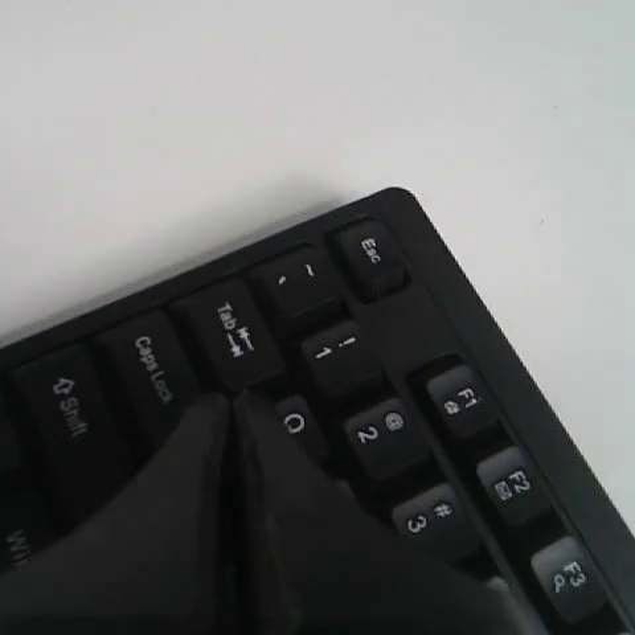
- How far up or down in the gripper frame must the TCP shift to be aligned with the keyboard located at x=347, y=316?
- 0.7 inches up
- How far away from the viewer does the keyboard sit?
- About 5.8 inches
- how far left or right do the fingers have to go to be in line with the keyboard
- 1.1 inches right
